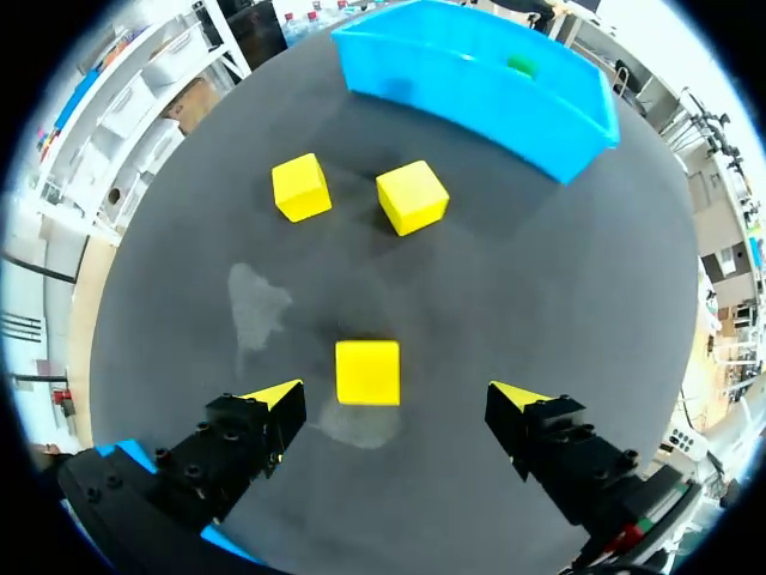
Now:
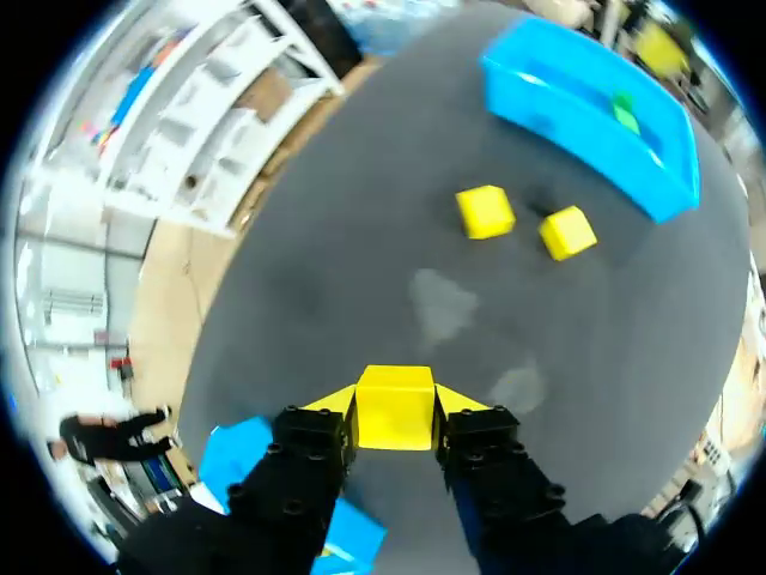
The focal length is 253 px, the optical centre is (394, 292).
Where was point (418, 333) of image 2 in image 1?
[230, 340]
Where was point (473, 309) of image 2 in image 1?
[284, 307]
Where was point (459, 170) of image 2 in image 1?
[292, 150]
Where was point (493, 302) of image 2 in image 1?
[310, 298]
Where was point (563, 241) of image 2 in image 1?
[393, 203]
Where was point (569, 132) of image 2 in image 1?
[427, 88]
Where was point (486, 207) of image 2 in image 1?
[293, 177]
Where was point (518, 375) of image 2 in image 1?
hidden
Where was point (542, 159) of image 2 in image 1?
[396, 126]
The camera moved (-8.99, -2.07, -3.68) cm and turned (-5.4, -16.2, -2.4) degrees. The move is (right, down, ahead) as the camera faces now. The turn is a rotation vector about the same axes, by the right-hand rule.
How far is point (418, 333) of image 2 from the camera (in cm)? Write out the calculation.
Same point in image 1: (230, 340)
Lens distortion: too large to triangulate
Depth by eye ≈ 21.3 cm
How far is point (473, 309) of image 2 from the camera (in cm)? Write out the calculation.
Same point in image 1: (284, 307)
Lens distortion: too large to triangulate
Depth by eye ≈ 20.2 cm
